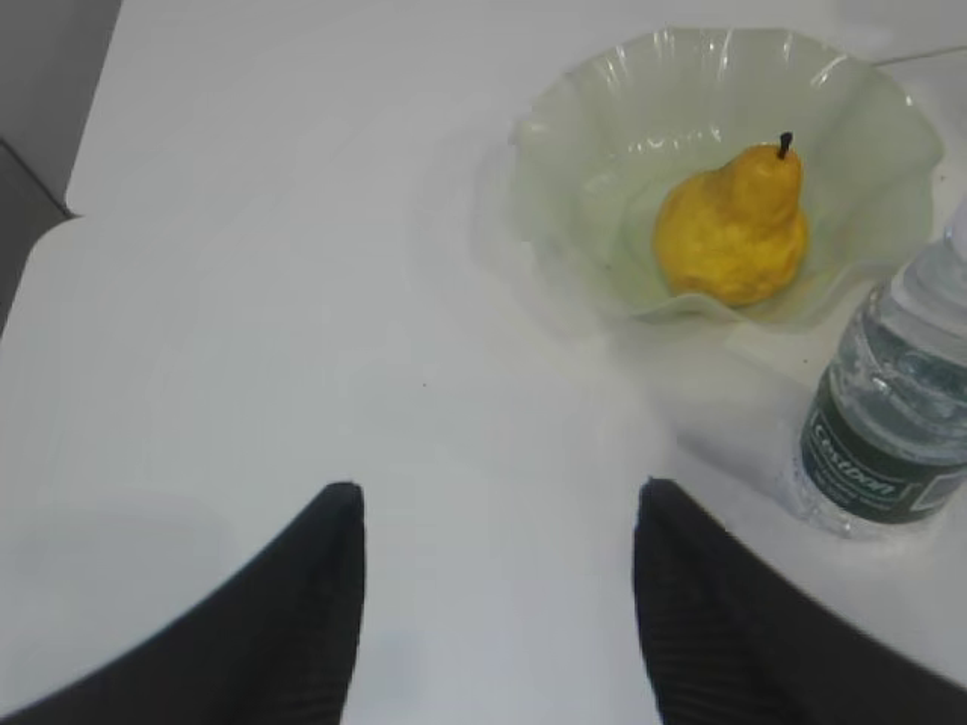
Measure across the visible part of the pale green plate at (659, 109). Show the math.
Actual size ≈ 20.7 cm
Opposite edges: (517, 163), (930, 184)
Size in the image = √((930 - 517)² + (184 - 163)²) = 414 px
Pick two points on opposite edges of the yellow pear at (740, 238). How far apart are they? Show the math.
Actual size ≈ 6.8 cm
Opposite edges: (713, 171), (765, 298)
Size in the image = √((765 - 713)² + (298 - 171)²) = 137 px
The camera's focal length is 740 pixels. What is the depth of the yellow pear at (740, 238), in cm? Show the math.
Depth = focal length · actual size / size in the image = 740 · 6.8 / 137 = 36.7 cm
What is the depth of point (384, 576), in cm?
33.8
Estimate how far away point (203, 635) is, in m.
0.075
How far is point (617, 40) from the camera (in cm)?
54.4
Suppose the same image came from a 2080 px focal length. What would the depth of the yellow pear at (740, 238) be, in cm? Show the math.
Depth = focal length · actual size / size in the image = 2080 · 6.8 / 137 = 103.2 cm
